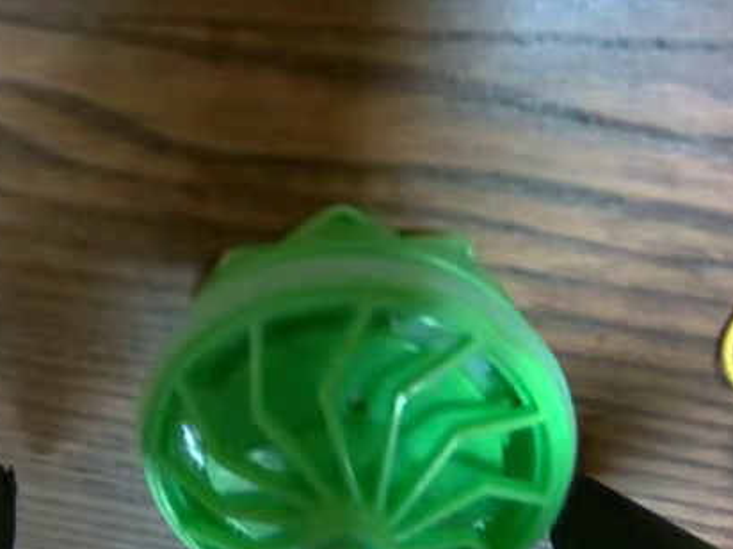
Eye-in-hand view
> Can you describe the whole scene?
A shiny green plastic object with a ribbed, round face sits over a brown surface with dark wood grain. Part of something yellow shows at the right edge, and dark shapes show at the lower left edge and lower right. The picture is rather blurry.
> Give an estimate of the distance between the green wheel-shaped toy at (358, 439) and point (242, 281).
2.2 cm.
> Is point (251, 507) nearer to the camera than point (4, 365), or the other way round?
Point (251, 507).
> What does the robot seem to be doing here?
It seems to be reaching for or handling an object on a wooden surface.
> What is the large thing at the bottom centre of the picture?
It is a round, green, see-through plastic object with bent ribs spreading out from one point.
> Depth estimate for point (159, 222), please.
8.1 cm.
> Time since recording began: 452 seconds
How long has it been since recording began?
452 seconds
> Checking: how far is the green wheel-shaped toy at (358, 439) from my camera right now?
6.4 cm.
